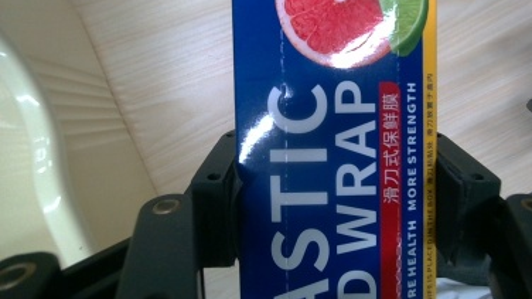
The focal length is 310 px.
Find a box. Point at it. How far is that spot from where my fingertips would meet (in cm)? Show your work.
Where the fingertips would meet: at (326, 150), depth ≈ 11.4 cm
Box: at (333, 136), depth ≈ 8.1 cm
Ahead = object depth − fingertip depth = 8.1 − 11.4 = -3.3 cm
Right of the fingertips ≈ -0.1 cm
Down from the fingertips ≈ -0.6 cm
Total distance = √(ahead² + right² + down²) = √((-3.3)² + (-0.1)² + (-0.6)²) = 3.4 cm
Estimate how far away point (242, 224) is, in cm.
8.1
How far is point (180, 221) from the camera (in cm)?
6.3
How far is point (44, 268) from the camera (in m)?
0.06
